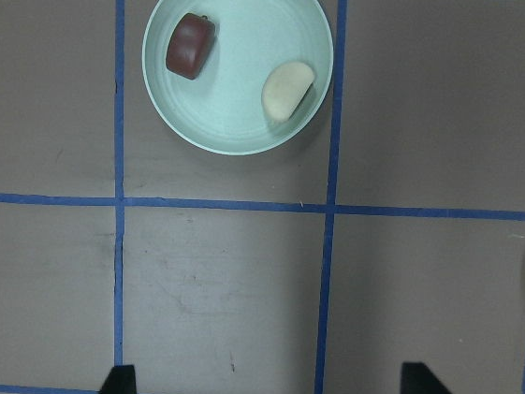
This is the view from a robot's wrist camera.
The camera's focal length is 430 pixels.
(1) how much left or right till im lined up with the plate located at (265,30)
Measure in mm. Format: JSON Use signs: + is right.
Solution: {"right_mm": 24}
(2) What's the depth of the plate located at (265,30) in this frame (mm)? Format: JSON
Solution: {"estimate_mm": 467}
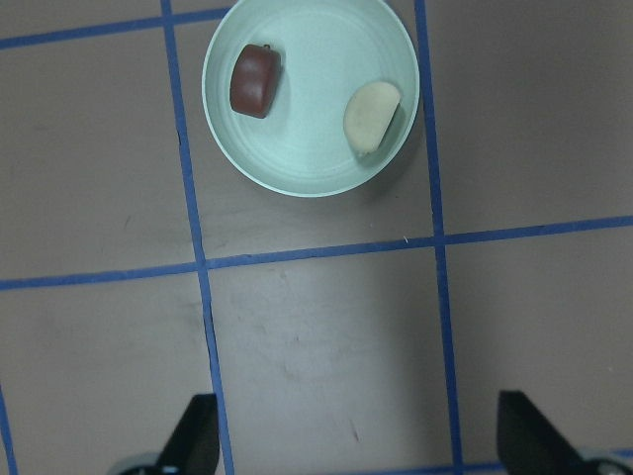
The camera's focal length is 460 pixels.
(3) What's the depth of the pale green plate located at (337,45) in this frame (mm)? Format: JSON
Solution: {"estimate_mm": 435}
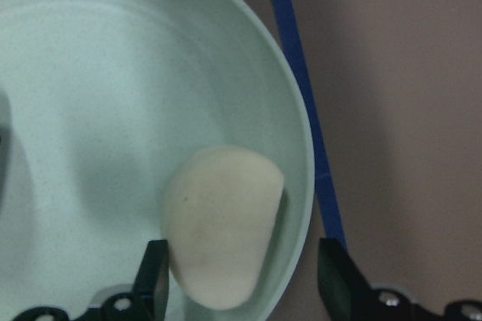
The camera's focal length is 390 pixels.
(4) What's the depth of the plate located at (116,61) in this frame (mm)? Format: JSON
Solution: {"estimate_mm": 175}
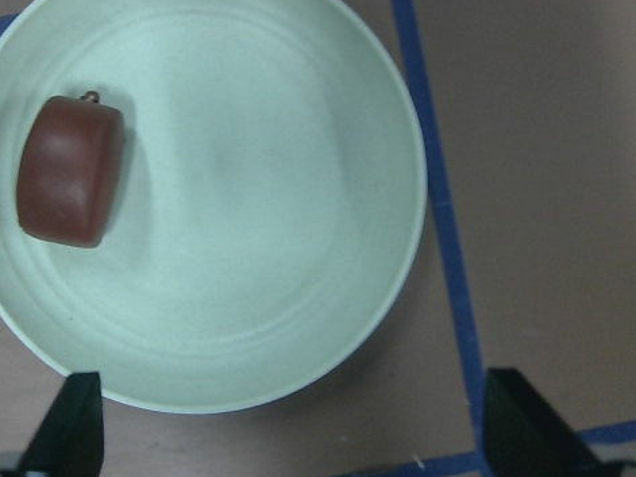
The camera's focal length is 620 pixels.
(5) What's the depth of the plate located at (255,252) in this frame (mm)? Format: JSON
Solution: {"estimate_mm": 287}
